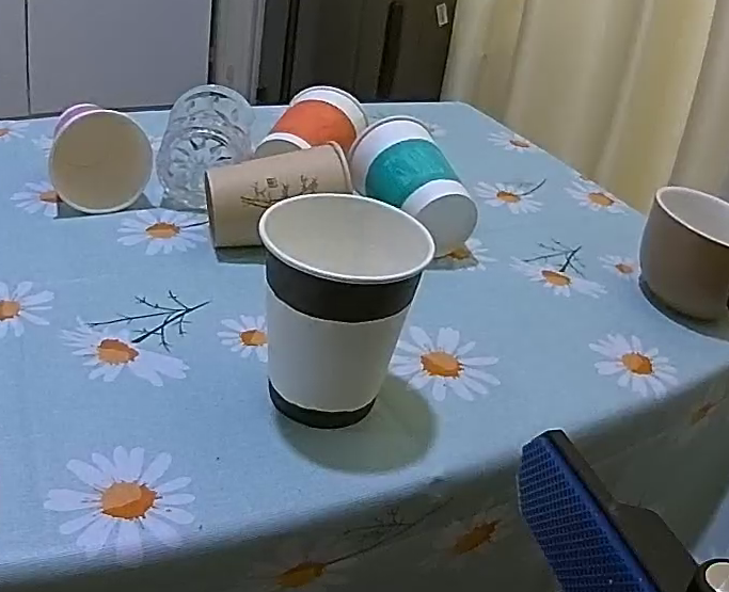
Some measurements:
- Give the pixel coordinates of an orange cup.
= (317, 125)
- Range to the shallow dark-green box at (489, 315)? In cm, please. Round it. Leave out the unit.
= no shallow dark-green box visible
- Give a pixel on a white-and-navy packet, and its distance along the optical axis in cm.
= not in view
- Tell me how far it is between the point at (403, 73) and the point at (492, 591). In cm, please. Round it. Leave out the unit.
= 126
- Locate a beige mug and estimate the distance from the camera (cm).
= (699, 246), 41 cm
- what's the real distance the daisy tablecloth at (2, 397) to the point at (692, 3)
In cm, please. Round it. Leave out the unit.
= 113
